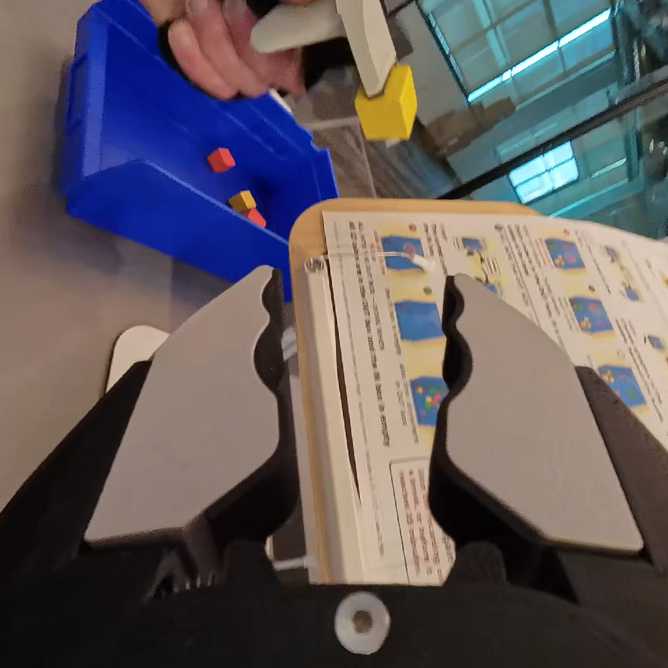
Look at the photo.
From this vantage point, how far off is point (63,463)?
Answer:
3 inches.
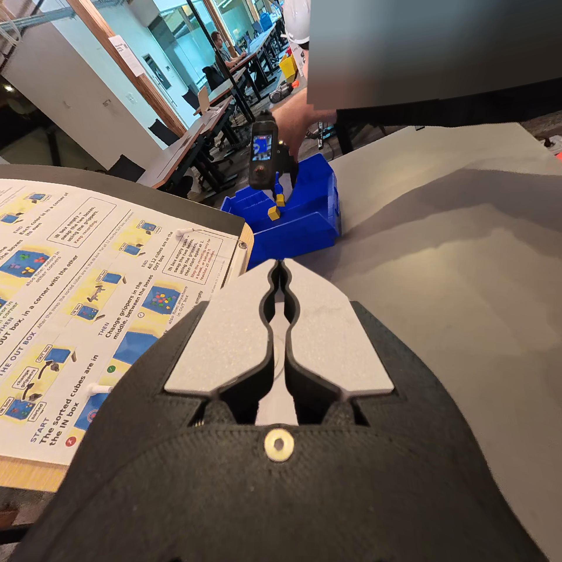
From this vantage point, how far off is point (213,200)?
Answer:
128 inches.
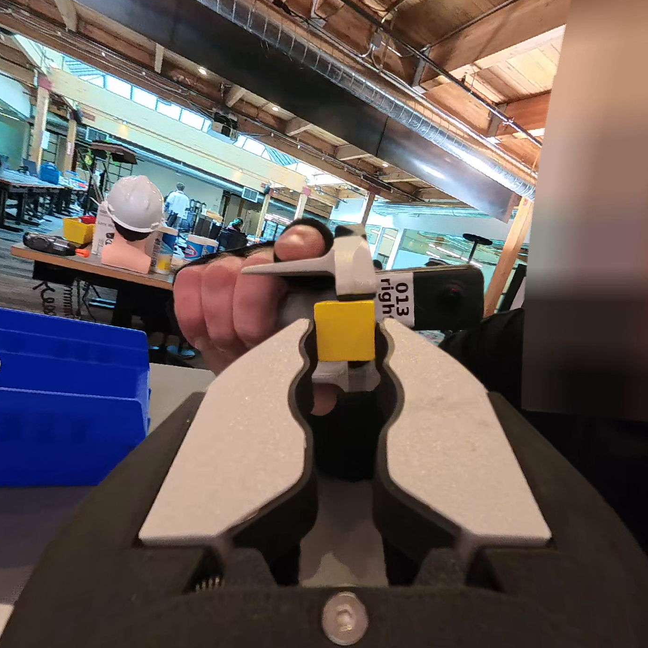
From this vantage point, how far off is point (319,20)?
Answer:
144 inches.
